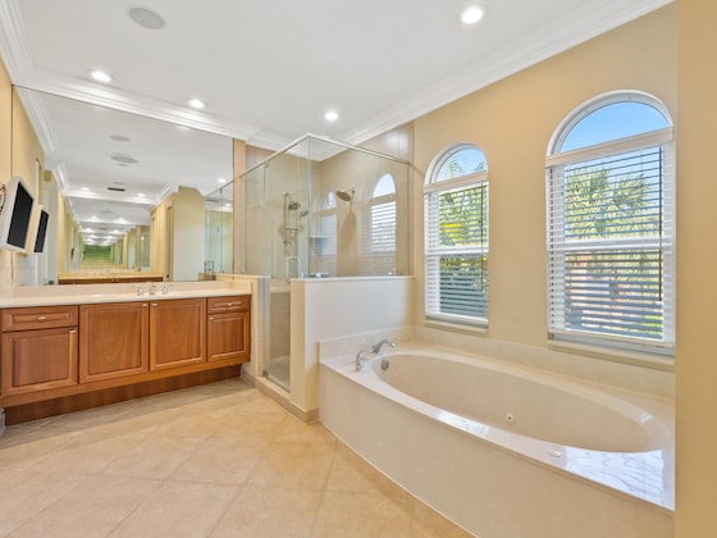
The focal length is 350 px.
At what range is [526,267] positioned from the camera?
2.45 m

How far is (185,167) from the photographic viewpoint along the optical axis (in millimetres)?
3540

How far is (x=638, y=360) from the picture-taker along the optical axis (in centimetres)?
199

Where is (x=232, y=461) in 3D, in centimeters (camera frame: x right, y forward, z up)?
(-75, 204, -114)

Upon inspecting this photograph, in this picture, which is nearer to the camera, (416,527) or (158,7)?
(416,527)

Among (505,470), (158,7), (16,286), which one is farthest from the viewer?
(16,286)

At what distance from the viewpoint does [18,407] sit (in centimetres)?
249

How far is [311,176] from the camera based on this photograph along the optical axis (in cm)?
294

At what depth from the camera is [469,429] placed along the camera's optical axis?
1522 mm

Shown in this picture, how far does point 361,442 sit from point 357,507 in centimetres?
47

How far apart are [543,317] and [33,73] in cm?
417

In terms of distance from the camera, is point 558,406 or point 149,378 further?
point 149,378

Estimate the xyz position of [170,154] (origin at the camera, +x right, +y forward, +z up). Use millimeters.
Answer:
(-1871, 3436, 1142)

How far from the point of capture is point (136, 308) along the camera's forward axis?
2816 millimetres

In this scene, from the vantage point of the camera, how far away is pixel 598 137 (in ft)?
7.11

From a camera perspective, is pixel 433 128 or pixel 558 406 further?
pixel 433 128

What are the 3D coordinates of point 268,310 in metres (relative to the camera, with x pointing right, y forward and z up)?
(-0.86, 3.29, -0.40)

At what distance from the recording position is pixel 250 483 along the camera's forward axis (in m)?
1.84

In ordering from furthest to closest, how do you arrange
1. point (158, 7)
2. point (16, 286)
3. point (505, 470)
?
point (16, 286) > point (158, 7) > point (505, 470)

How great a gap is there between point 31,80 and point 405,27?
2.83 metres

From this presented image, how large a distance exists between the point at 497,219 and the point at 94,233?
11.4ft

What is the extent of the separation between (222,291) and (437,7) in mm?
2908

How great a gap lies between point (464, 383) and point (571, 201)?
1.46 metres
